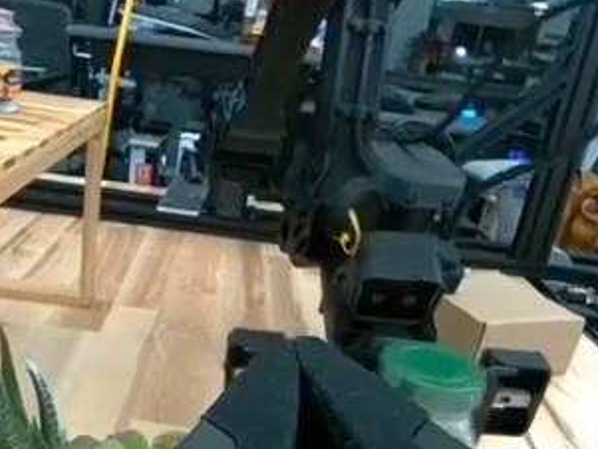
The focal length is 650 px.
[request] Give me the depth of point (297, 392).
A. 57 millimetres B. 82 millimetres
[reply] B.
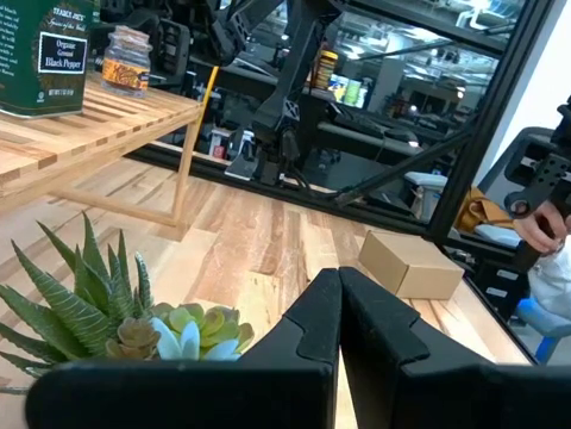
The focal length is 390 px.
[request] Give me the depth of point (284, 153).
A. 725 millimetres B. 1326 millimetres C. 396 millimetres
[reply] A.
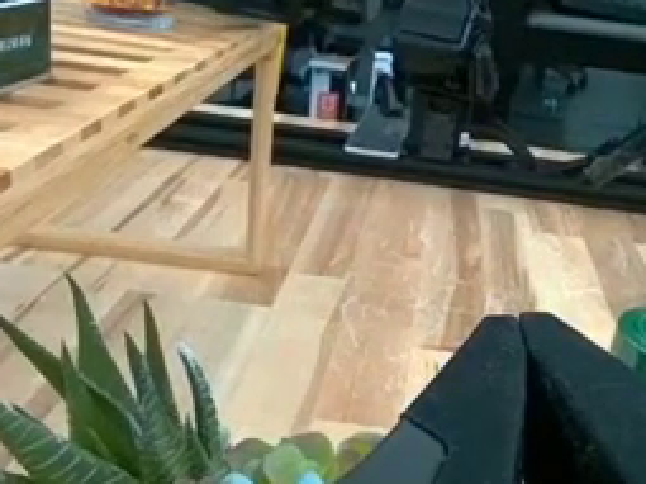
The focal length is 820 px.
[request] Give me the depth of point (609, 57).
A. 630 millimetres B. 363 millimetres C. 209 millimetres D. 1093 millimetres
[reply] D.
